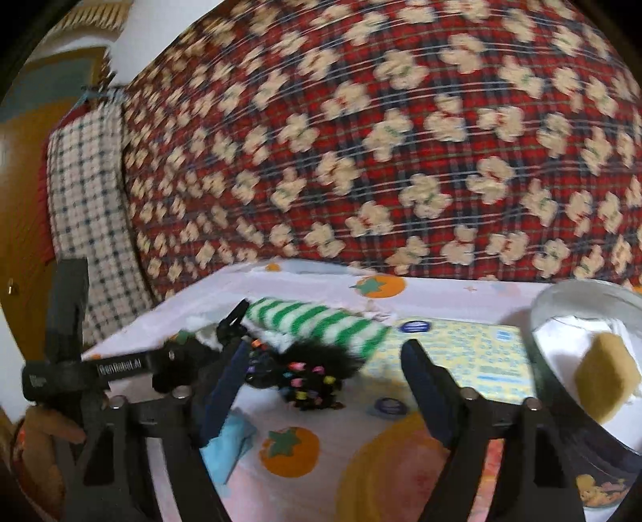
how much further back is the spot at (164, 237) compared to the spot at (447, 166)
16.9 inches

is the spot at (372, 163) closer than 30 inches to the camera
yes

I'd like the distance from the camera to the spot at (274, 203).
18.2 inches

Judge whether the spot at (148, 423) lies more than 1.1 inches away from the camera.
yes

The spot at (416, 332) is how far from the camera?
7.9 inches

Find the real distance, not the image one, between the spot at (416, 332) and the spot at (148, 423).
7.9 inches

